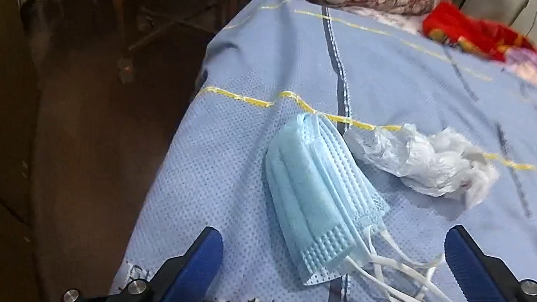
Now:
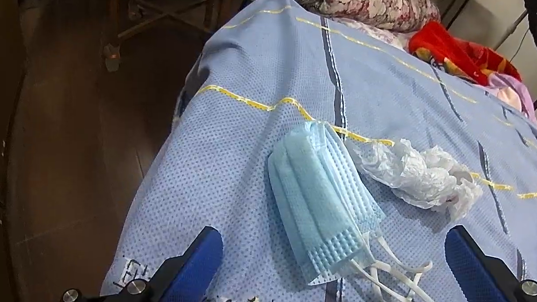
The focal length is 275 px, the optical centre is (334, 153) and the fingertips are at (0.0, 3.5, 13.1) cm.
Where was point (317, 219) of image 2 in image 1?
[307, 217]
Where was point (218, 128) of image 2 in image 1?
[216, 130]
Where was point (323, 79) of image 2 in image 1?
[325, 69]
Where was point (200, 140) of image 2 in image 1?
[198, 143]
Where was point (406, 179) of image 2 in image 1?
[413, 167]
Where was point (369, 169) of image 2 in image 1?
[373, 158]
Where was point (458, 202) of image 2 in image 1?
[471, 187]
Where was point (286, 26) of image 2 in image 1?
[285, 19]
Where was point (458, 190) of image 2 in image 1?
[470, 174]
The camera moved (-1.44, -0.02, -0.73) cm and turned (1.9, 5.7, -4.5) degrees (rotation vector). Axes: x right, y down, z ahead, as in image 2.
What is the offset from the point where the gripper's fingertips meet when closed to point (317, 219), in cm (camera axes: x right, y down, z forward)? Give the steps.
Match in image 1: (307, 217)
Lens distortion: small
Corrected for the turn = (307, 217) rotated by (-1.9, -5.7, 4.5) degrees = (273, 224)
Shift in x = 273 - 317 = -44 px
Pixels from centre = 273 - 334 = -61 px
Depth = (focal length × move right - pixels from centre × move ahead) / shift = (275 × (-1.44) - (-61) × (-0.73)) / (-44) = (-396 - 44.53) / (-44) = -440.53 / (-44) = 10.0 cm
Right of the camera = (x - centre x) × depth / focal length = (317 - 334) × 10.0 / 275 = -0.6 cm
Down from the camera = (y - centre y) × depth / focal length = (219 - 153) × 10.0 / 275 = 2.4 cm
From the fingertips = (right, down, depth) - fingertips = (-0.6, 2.4, 10.0) - (0.0, 3.5, 13.1) = (-0.6, -1.1, -3.1) cm
If I closed now, would that point be between the fingertips? maybe
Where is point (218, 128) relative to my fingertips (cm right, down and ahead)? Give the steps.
Match in image 1: (216, 130)
Lens distortion: small
Corrected for the turn = (216, 130) rotated by (-1.9, -5.7, 4.5) degrees = (184, 128)
Shift in x = 184 - 218 = -34 px
Pixels from centre = 184 - 334 = -150 px
Depth = (focal length × move right - pixels from centre × move ahead) / shift = (275 × (-1.44) - (-150) × (-0.73)) / (-34) = (-396 - 109.5) / (-34) = -505.5 / (-34) = 14.9 cm
Right of the camera ≈ -6.7 cm
Down from the camera ≈ -1.4 cm
From the fingertips = (right, down, depth) - fingertips = (-6.7, -1.4, 14.9) - (0.0, 3.5, 13.1) = (-6.7, -4.9, 1.8) cm
If I closed now, would that point be between the fingertips? no
